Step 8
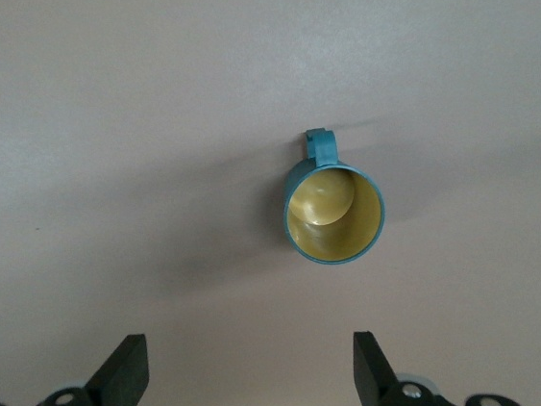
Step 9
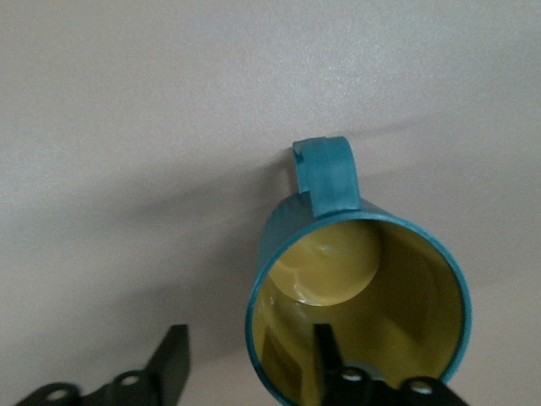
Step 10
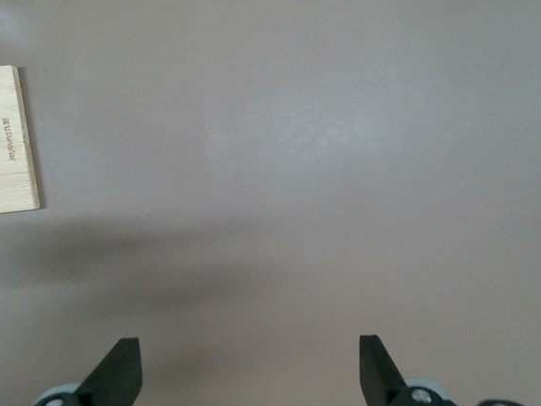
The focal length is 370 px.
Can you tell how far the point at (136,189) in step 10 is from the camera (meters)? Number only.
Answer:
0.640
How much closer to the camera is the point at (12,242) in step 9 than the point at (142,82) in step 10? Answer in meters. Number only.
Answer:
0.401
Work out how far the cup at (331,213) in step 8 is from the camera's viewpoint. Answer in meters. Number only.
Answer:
0.391
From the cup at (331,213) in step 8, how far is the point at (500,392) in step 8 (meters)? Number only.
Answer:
0.318
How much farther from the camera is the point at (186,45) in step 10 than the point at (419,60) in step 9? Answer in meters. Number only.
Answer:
0.415
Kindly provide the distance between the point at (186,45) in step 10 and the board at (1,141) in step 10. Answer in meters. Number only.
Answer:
0.345
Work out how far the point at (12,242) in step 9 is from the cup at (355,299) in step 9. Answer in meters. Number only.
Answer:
0.207
